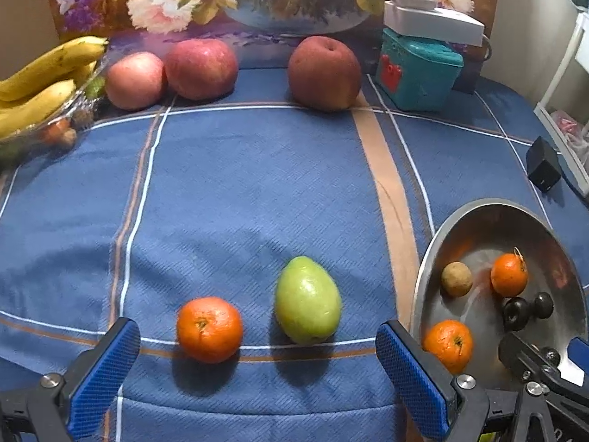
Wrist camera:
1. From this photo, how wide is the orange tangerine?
3.8 centimetres
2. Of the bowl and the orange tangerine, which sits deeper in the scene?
the bowl
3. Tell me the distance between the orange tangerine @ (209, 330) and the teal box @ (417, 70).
29.9 centimetres
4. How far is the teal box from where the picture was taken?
21.8 centimetres
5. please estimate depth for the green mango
14.8 centimetres
